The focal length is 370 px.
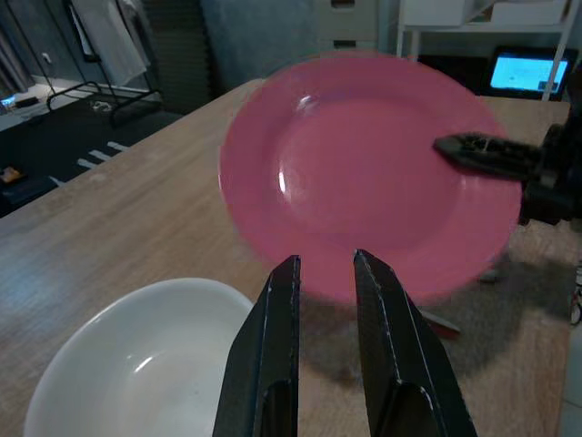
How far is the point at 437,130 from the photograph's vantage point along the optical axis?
298 mm

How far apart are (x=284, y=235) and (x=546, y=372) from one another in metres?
0.21

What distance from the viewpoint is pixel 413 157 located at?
0.29m

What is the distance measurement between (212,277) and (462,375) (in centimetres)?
23.7

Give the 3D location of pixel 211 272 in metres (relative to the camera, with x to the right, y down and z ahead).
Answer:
(-0.086, 0.062, 0.383)

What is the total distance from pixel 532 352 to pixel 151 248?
0.38 meters

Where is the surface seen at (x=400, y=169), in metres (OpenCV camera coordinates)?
(0.079, -0.032, 0.283)

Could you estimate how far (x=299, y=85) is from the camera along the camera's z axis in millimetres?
310

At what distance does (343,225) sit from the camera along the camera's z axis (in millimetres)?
263

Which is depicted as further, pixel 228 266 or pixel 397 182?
pixel 228 266

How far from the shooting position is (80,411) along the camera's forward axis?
0.26 meters

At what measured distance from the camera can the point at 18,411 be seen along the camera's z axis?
0.29 meters

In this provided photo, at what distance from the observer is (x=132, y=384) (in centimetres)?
28.8

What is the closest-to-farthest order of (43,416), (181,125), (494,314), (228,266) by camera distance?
(43,416) < (494,314) < (228,266) < (181,125)

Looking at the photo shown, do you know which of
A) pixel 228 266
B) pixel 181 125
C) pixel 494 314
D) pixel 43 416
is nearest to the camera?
pixel 43 416

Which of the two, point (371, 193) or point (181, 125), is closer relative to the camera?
point (371, 193)

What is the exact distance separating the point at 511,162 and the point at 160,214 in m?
0.40

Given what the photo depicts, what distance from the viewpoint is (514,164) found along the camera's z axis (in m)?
0.26

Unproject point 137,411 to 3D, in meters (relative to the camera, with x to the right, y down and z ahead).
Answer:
(-0.116, 0.147, 0.272)

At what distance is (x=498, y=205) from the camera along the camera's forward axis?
258mm

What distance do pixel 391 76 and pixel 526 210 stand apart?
14.7cm

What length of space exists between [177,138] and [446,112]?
0.51 m

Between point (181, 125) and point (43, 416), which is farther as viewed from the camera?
point (181, 125)
